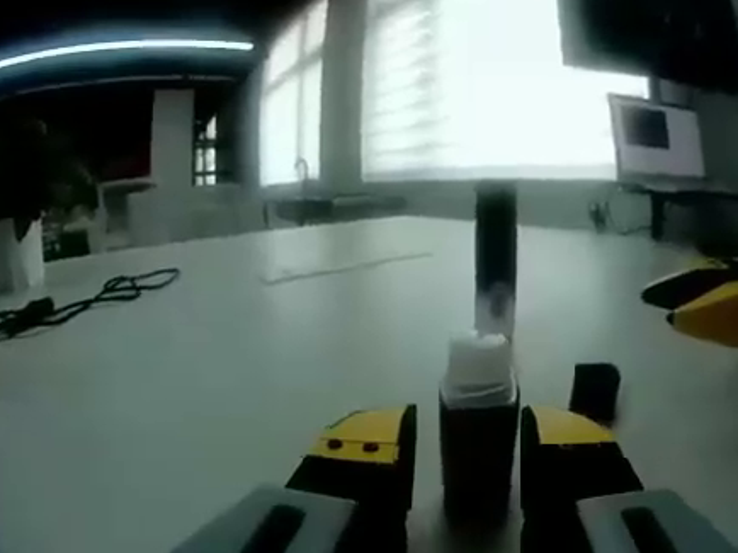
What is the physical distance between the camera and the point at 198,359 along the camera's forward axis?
253 mm

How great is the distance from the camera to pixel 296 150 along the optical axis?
9.807ft

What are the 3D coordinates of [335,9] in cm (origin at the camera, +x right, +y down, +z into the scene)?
(-38.7, -206.6, 228.1)

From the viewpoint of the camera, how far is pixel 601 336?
0.245 metres

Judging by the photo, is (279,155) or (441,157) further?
(279,155)

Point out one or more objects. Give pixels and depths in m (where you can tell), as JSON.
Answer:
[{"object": "small dark cosmetic bottle", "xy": [478, 438], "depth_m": 0.097}, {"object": "tall dark bottle", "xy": [493, 259], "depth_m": 0.245}, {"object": "white table", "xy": [184, 404], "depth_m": 0.192}, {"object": "black cable", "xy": [41, 310]}]

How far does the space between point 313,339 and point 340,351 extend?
0.034 meters

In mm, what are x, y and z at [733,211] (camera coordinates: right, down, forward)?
(1040, -174, 627)

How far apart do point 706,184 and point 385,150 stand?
5.550 ft

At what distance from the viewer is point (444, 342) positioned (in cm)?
26.9

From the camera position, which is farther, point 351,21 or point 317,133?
point 317,133

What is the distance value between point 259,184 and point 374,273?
3734 millimetres

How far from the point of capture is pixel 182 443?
156 millimetres

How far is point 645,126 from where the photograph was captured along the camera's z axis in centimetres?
68.9

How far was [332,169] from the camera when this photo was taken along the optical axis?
256.1cm

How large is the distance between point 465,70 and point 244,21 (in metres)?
2.994

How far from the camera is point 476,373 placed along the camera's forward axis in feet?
0.313
